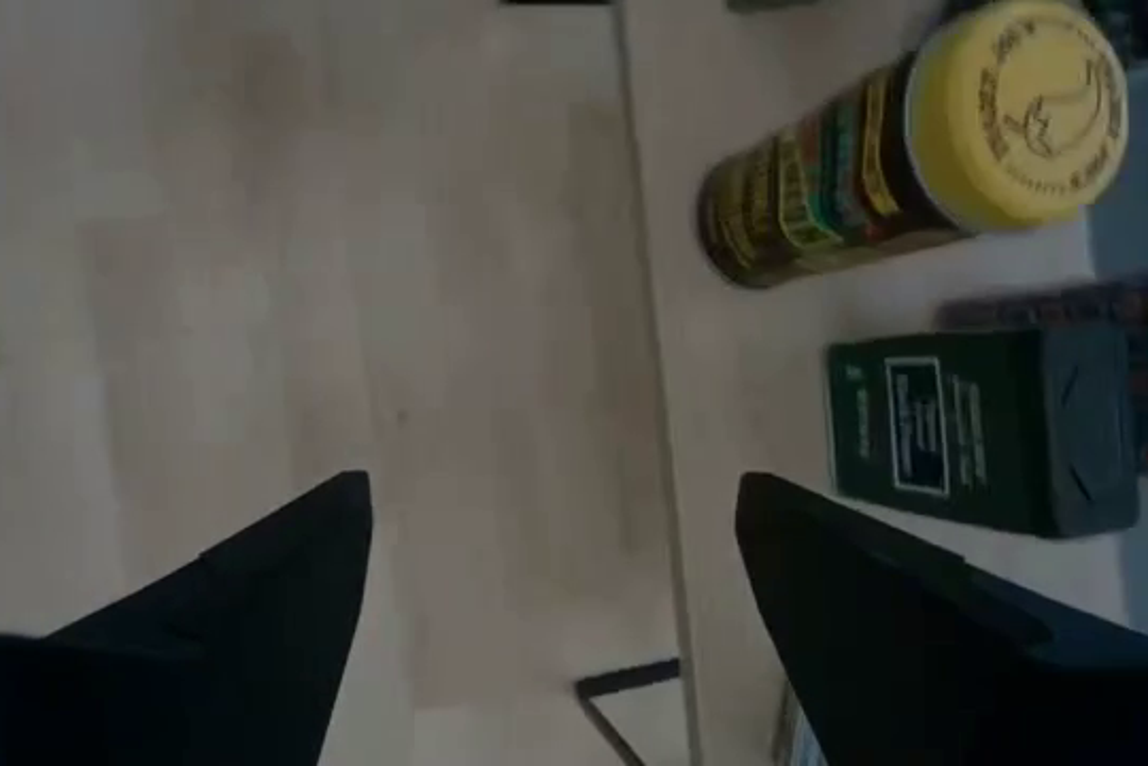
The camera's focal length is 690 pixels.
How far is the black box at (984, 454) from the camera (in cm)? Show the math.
Physical span ~ 5.7 cm
Edges: (974, 333), (990, 526)
Span in pixels = sqrt((990 - 974)**2 + (526 - 333)**2) = 194 px
Distance = focal length * physical span / span in pixels = 690 * 5.7 / 194 = 20.3 cm
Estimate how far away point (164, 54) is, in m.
0.351
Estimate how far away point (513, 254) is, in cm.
38.7
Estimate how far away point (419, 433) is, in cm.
37.5
